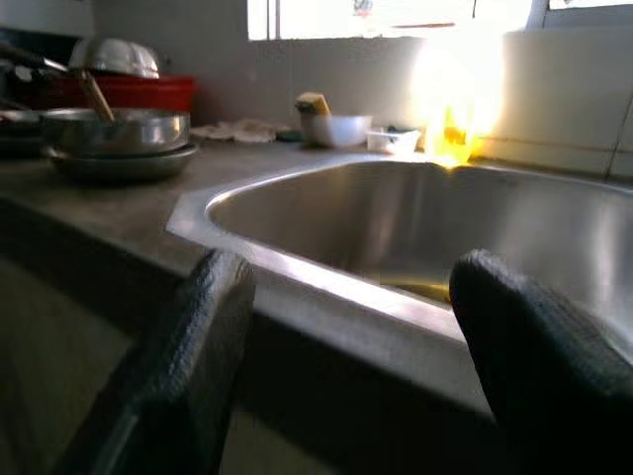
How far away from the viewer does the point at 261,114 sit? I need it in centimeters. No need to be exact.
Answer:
Approximately 88cm.
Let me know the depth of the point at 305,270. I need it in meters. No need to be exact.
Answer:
That's 0.23m.
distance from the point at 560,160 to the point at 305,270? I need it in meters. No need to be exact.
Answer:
About 0.53m, straight-line.
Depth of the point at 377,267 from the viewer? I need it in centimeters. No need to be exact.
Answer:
The depth is 64cm.
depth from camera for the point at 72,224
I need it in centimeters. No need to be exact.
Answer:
It's roughly 29cm from the lens.
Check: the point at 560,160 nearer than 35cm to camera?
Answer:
no
